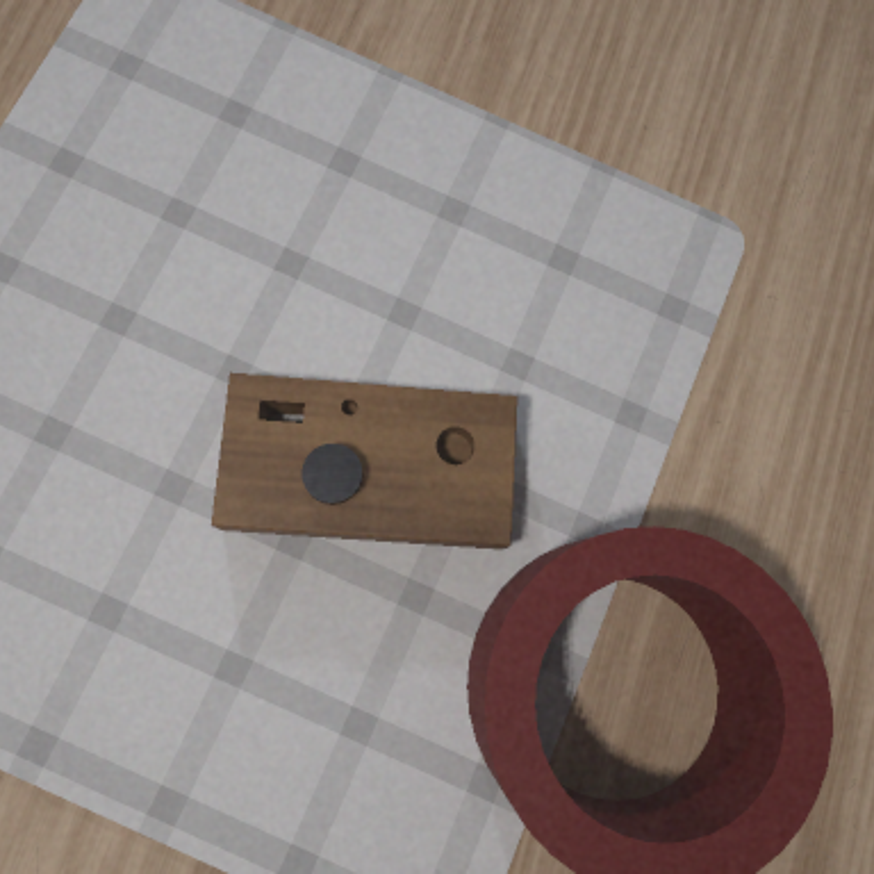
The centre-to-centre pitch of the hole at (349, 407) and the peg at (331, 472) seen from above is 25 mm.
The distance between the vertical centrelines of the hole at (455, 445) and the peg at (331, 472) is 43 mm.
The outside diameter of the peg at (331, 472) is 20 mm.
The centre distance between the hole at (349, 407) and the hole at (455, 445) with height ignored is 39 mm.
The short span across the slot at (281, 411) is 7 mm.
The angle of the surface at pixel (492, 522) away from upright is 90°.
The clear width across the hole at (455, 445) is 14 mm.
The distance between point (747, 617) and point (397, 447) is 125 mm.
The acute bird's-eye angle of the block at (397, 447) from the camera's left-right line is 4°.
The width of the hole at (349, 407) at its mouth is 6 mm.
